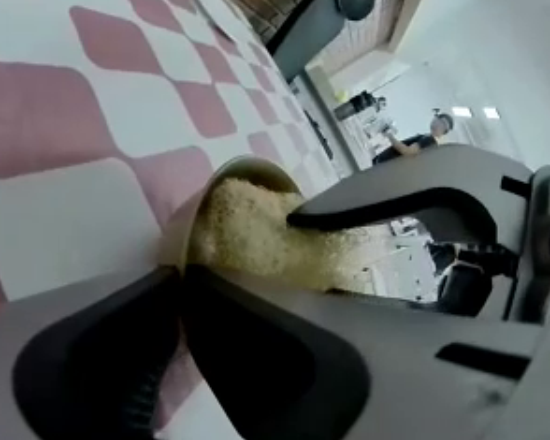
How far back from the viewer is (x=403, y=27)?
1827mm

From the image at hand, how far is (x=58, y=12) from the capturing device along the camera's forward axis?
0.398 ft

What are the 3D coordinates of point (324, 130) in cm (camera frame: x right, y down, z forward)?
(24.4, -40.4, 132.5)

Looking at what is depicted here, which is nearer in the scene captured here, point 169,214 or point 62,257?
point 62,257

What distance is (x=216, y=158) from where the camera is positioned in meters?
0.249

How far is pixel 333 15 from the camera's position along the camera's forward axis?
2.811ft

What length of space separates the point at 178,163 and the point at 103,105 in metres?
0.070

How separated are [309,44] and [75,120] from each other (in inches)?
39.15

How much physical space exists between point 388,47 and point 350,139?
1.927 meters

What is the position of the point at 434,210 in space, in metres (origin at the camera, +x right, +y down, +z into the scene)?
(0.079, -0.001, 0.144)

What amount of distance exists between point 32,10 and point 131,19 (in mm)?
112

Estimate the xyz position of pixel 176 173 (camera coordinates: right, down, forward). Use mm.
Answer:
(-69, -32, 194)

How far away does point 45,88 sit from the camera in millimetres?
109

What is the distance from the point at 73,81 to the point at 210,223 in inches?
4.82

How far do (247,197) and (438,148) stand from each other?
0.303ft

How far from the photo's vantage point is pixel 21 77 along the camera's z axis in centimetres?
9.5

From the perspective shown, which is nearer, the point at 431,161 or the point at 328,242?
the point at 431,161

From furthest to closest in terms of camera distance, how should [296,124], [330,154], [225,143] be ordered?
[330,154] → [296,124] → [225,143]

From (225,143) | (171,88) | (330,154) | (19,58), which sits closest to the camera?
(19,58)

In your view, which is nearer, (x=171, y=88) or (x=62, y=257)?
(x=62, y=257)

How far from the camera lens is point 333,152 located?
1.353 meters

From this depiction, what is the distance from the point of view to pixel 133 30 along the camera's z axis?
0.194 m

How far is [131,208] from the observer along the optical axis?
149mm
